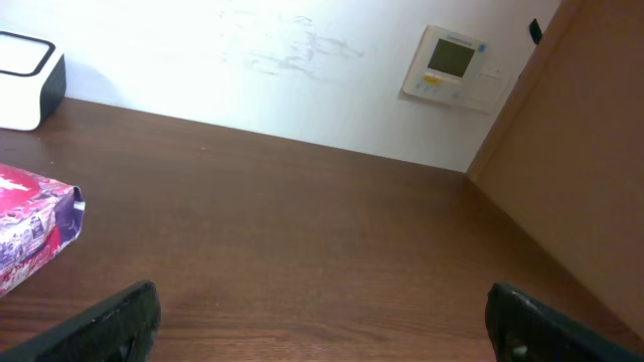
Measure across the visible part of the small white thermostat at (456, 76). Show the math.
True size ≈ 12.3 cm
Endpoints: (448, 102), (470, 39)
Apparent size = sqrt((470 - 448)^2 + (102 - 39)^2) = 67 px
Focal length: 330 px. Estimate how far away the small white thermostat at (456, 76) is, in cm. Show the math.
Depth = focal length * true size / apparent size = 330 * 12.3 / 67 = 60.6 cm
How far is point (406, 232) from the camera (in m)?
0.469
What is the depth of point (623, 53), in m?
0.509
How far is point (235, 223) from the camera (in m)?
0.380
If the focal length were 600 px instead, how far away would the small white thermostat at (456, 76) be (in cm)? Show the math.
Depth = focal length * true size / apparent size = 600 * 12.3 / 67 = 110.1 cm
